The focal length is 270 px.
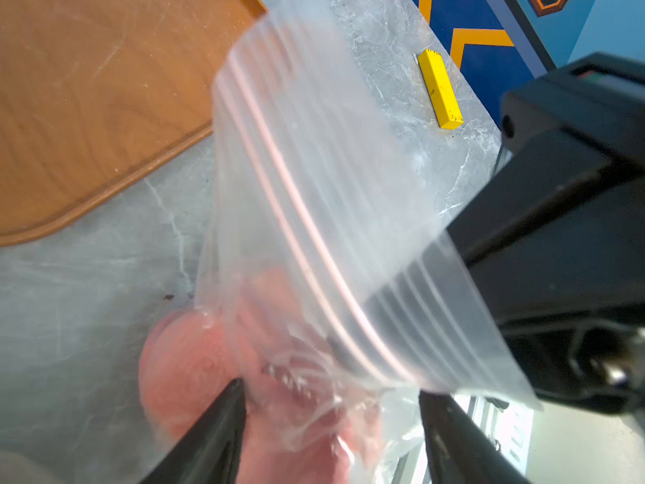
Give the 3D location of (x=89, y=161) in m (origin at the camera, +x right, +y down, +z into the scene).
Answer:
(-0.116, -0.038, 0.140)

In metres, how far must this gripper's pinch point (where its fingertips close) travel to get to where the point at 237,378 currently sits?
0.035

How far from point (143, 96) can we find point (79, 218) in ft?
0.240

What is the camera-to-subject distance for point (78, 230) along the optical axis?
0.135 m

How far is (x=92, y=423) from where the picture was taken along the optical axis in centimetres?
12.2

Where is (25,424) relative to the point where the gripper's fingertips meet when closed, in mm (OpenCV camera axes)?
(-122, 19, 18)

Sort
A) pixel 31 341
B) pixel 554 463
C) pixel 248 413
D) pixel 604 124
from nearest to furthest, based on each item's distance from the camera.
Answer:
1. pixel 604 124
2. pixel 248 413
3. pixel 31 341
4. pixel 554 463

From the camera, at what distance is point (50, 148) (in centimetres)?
13.4

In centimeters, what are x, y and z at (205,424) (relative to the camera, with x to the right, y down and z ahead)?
(-3.2, 4.7, 7.8)

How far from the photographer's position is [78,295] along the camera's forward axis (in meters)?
0.130

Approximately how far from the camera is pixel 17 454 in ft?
0.364

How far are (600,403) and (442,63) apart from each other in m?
0.364

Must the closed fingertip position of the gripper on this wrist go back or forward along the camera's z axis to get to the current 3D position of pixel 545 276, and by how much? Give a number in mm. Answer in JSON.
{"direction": "back", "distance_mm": 44}

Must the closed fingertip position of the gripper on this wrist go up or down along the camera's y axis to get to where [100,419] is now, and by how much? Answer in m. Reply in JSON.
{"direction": "down", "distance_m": 0.023}

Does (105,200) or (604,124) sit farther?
(105,200)

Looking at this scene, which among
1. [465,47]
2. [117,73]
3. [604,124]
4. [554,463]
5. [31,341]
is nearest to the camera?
[604,124]

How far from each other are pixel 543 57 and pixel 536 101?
17.43 inches

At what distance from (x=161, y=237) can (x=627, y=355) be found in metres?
0.184

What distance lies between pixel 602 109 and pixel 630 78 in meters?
0.015

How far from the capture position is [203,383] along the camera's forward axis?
10.5 centimetres

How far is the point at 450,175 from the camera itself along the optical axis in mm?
305

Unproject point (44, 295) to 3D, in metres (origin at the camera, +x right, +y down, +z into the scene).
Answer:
(-0.121, 0.022, 0.124)

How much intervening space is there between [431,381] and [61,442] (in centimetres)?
14.8

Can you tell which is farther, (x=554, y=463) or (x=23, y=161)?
(x=554, y=463)

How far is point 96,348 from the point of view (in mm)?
128

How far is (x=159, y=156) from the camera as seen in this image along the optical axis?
15.7cm

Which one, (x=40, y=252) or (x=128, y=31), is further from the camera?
(x=128, y=31)
